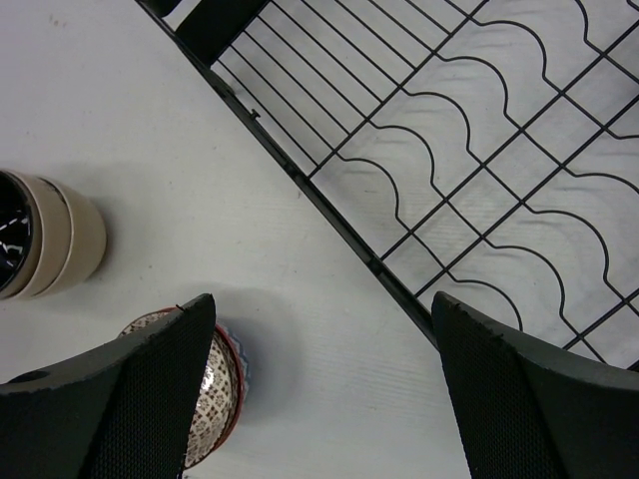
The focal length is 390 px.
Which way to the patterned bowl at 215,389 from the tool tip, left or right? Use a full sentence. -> In the photo, the patterned bowl at 215,389 is found to the left of the gripper.
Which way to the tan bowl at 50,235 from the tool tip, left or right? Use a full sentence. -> In the photo, the tan bowl at 50,235 is found to the left of the gripper.
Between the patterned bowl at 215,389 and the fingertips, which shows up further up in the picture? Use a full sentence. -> In the picture, the fingertips appear further up.
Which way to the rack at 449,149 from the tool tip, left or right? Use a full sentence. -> In the photo, the rack at 449,149 is found to the right of the gripper.
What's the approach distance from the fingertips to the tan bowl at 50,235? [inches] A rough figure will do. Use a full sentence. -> Along where the gripper points, the separation between its tips and the tan bowl at 50,235 is 5 in.
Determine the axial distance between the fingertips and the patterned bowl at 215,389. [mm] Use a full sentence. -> To be level with the patterned bowl at 215,389, the gripper must still advance 18 mm.
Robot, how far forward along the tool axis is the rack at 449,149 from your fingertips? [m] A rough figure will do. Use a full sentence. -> Depth-wise, along the approach, the rack at 449,149 lies in front of the fingers by 0.17 m.
